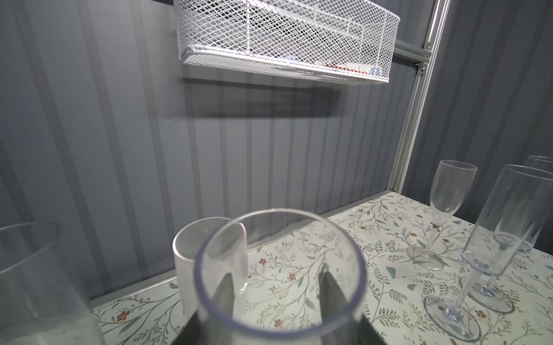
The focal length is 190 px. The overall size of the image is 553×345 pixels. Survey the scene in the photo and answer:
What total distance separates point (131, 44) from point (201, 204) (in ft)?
0.890

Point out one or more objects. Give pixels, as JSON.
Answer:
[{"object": "wine glass", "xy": [280, 227]}, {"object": "frosted glass", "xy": [209, 254]}]

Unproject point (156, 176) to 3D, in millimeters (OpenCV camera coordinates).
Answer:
(-214, 7, 343)

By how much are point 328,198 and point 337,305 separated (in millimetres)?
578

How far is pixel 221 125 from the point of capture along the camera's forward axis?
376mm

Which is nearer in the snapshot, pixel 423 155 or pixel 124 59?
pixel 124 59

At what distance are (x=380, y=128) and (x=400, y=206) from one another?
0.848ft

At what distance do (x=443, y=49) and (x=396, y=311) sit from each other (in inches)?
29.58

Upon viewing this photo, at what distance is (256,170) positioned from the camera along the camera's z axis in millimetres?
450

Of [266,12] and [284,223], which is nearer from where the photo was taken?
[284,223]

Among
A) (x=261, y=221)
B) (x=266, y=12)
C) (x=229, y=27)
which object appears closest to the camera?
(x=261, y=221)

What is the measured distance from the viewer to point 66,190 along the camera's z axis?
285mm

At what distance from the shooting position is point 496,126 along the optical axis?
556 mm

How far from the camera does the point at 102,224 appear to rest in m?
0.322

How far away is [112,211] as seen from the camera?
324 mm

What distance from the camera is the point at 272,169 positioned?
47.3 cm

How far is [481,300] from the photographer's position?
0.345 metres

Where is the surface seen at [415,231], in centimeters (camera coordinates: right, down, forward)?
(38.1, 15.2, 53.2)
